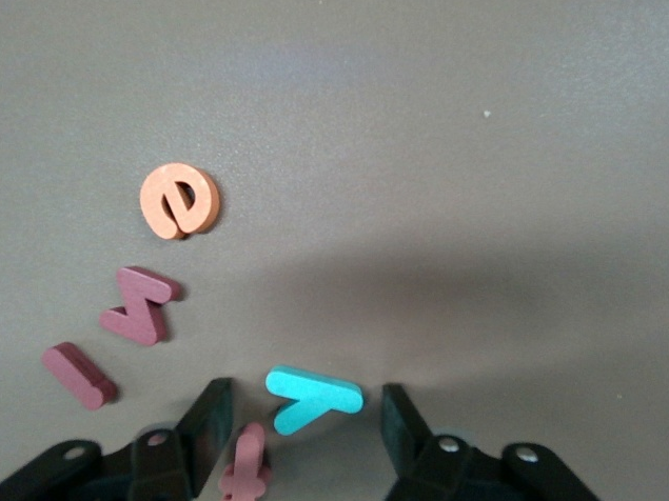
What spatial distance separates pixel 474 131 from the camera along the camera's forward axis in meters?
0.143

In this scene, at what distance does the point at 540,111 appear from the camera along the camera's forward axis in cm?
14.2

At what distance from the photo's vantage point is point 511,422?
0.487ft

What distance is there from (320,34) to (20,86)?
4.42 inches

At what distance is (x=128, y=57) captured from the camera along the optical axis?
148mm

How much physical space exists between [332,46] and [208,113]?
0.050 m

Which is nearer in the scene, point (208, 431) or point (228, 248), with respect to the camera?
point (208, 431)

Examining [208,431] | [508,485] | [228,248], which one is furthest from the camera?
[228,248]

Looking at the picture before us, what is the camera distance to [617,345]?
14.5 cm

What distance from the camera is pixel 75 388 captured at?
0.490 ft

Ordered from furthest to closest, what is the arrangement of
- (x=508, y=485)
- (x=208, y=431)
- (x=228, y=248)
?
(x=228, y=248), (x=208, y=431), (x=508, y=485)

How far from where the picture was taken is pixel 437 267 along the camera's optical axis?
0.147 m

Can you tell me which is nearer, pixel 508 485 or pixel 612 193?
pixel 508 485

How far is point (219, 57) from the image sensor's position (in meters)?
0.146

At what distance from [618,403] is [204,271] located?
6.27 inches

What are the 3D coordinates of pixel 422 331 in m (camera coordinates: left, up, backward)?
(-0.032, -0.029, -0.148)

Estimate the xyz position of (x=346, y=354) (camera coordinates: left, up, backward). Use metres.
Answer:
(-0.004, -0.038, -0.150)

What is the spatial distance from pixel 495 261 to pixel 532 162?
0.037 meters

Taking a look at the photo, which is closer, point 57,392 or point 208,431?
point 208,431

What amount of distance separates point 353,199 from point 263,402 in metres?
0.083

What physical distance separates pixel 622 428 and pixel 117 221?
0.201 m

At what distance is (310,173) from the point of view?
14.7 centimetres

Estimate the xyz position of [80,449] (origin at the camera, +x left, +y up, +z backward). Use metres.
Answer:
(0.066, -0.052, -0.106)
